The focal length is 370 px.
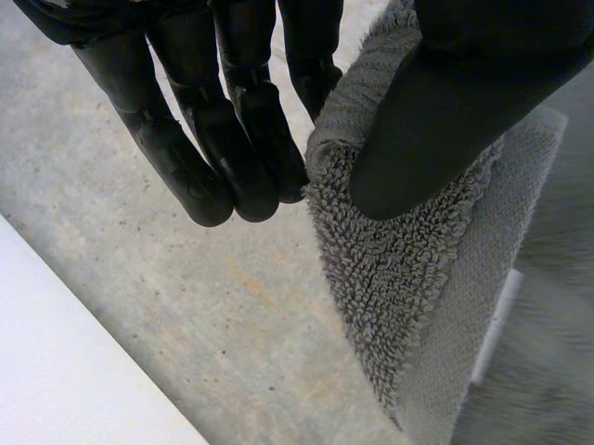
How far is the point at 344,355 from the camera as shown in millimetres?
530

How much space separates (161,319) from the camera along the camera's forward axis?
1.944 feet

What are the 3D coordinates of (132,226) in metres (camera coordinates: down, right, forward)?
(0.002, -0.287, 0.628)

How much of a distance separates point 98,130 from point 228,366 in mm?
485

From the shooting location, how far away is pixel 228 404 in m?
0.551

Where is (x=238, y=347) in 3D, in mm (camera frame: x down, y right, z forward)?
(188, -91, 560)

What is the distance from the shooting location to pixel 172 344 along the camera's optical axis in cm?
58.2

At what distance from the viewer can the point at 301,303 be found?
0.550 meters

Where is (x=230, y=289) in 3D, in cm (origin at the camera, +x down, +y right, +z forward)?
(10.1, -10.6, 57.6)

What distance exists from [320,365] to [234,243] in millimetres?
229

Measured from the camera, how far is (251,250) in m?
0.578

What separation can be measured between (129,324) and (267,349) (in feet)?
0.791

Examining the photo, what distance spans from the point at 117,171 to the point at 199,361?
1.189 feet

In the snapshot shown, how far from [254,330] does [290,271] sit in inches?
4.17

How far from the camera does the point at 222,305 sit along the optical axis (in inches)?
22.63

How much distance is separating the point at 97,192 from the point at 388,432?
24.27 inches

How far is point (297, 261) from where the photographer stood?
22.08 inches

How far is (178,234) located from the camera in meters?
0.608
